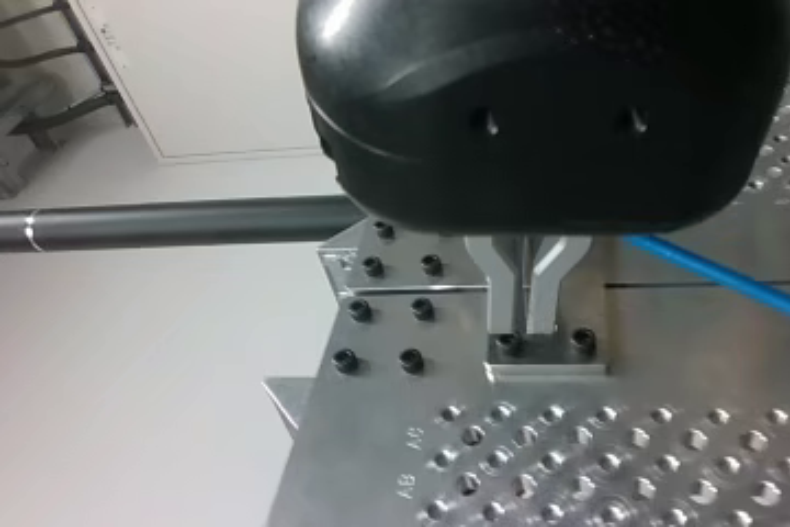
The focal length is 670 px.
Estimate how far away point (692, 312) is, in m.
0.28
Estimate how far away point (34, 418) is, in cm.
124.8
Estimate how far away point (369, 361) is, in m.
0.29
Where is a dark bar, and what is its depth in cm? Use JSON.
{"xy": [165, 222], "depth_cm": 44.2}
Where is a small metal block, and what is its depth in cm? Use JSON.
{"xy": [545, 365], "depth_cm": 26.8}
